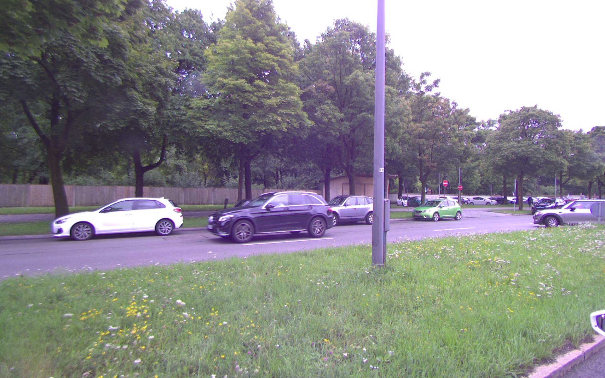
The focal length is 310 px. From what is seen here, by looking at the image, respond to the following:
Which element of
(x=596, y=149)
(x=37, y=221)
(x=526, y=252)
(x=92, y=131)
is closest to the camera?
(x=526, y=252)

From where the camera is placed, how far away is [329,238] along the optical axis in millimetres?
10317

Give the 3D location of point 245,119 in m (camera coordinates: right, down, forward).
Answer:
(-2.89, -3.37, 15.20)

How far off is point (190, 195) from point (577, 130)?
150ft

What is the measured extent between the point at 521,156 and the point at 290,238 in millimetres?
34242

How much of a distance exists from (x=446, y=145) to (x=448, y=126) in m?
1.55

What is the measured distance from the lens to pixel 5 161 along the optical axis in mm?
40322

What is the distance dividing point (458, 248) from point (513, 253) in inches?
43.5

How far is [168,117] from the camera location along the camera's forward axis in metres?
17.3

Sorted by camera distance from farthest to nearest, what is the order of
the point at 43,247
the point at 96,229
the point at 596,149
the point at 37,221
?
the point at 596,149
the point at 37,221
the point at 96,229
the point at 43,247

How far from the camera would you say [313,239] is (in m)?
10.1

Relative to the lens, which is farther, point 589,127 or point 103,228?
point 589,127

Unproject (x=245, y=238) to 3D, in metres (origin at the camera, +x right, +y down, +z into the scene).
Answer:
(-1.96, 1.52, 10.32)

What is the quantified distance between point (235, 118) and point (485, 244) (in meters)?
11.8

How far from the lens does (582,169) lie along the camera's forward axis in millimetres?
35505

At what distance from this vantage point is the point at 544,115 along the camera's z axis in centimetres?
3144

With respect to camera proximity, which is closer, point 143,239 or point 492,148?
point 143,239

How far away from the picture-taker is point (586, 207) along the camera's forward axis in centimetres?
1280

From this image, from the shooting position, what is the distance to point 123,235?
11480 mm

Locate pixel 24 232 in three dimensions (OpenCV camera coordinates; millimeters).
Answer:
(-10456, 1483, 11572)

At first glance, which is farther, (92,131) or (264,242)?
(92,131)

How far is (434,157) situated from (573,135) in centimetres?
2517

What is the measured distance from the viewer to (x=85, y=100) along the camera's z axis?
11593mm
